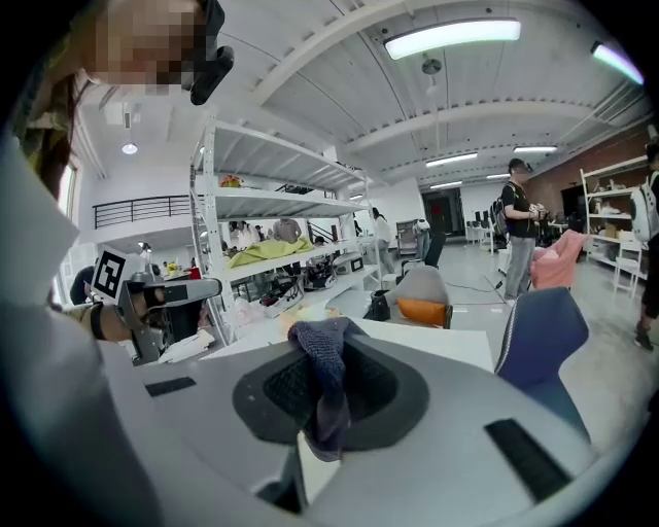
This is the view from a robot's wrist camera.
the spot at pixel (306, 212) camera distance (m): 1.7
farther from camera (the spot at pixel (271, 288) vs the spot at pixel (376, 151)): spot at pixel (376, 151)
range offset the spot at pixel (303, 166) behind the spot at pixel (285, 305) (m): 0.4
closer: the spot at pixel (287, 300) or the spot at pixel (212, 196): spot at pixel (212, 196)
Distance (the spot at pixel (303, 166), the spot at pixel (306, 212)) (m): 0.5
